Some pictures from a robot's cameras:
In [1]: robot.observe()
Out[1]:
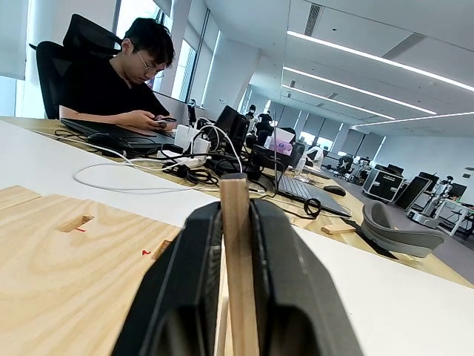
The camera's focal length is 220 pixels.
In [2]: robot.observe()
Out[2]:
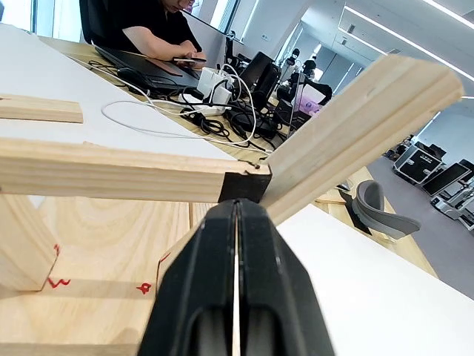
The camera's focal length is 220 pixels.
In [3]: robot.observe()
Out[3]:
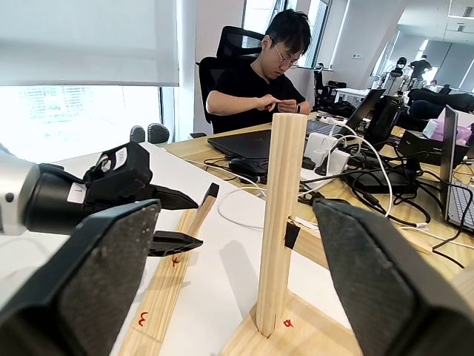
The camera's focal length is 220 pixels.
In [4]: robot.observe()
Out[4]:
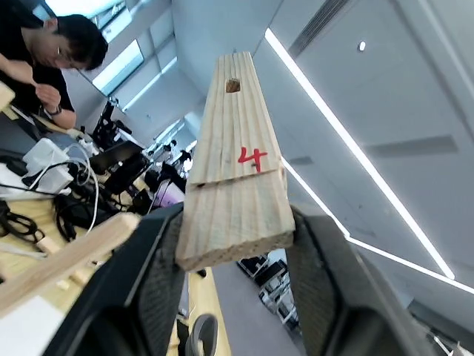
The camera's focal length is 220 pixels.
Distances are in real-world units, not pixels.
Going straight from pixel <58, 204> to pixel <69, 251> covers 51.9 cm.
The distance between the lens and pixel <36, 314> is 32.3 cm.
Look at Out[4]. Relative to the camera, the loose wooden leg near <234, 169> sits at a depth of 10.5 cm.
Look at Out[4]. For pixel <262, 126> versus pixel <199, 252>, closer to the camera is pixel <199, 252>.
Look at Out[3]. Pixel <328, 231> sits 8.7 cm from the camera.
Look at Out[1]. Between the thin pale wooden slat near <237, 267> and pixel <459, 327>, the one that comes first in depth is the thin pale wooden slat near <237, 267>.
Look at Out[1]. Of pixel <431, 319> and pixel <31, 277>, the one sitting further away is pixel <431, 319>.
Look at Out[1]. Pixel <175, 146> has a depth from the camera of 69.1 cm.
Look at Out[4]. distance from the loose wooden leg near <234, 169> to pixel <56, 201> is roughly 66.1 cm
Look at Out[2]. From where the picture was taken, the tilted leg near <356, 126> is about 9.9 cm away.
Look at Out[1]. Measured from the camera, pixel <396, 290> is 29.7 cm away.
